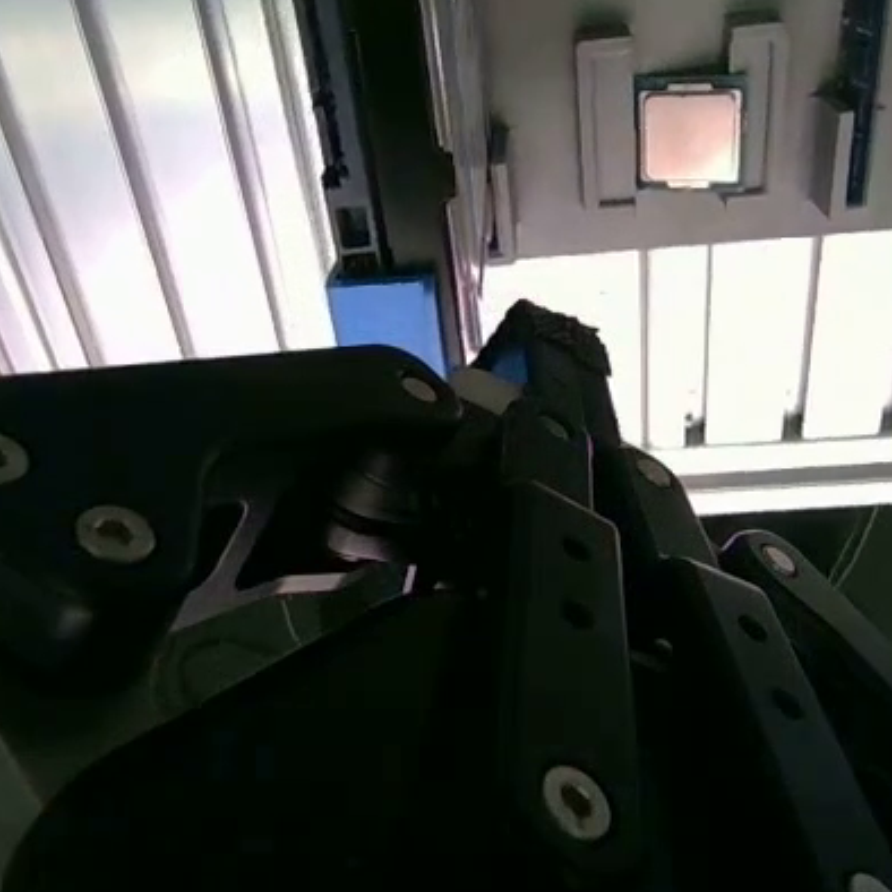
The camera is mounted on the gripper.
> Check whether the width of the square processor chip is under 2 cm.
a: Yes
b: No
b: No
